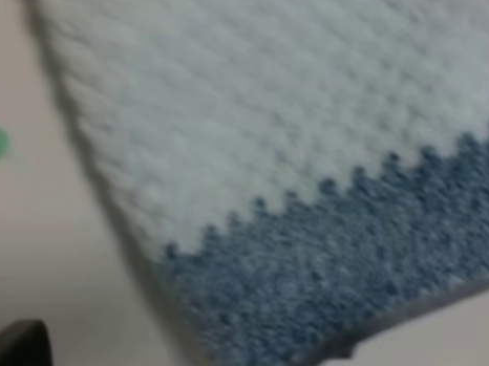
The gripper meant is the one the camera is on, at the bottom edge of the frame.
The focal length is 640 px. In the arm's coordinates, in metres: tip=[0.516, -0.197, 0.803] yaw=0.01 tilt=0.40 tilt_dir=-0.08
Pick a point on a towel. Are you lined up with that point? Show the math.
Towel: at (343, 137)
Going straight down, the gripper lands at: (216, 256)
Offset right in the picture ≈ 0.031 m
Offset up in the picture ≈ 0.029 m
Picture right, in the arm's axes = (cos(yaw), sin(yaw)) = (cos(0.01), sin(0.01)) = (1.000, 0.010)
Picture up, in the arm's axes = (-sin(yaw), cos(yaw)) = (-0.010, 1.000)
Move = offset right × picture right + offset up × picture up = 0.031 × (1.000, 0.010) + 0.029 × (-0.010, 1.000) = (0.031, 0.029) m
Target = tip + move = (0.516, -0.197) + (0.031, 0.029) = (0.547, -0.168) m
Length of the move = √(0.031² + 0.029²) = 0.042 m
Lined up (within 0.02 m)? 0.042 ≥ 0.02, so no
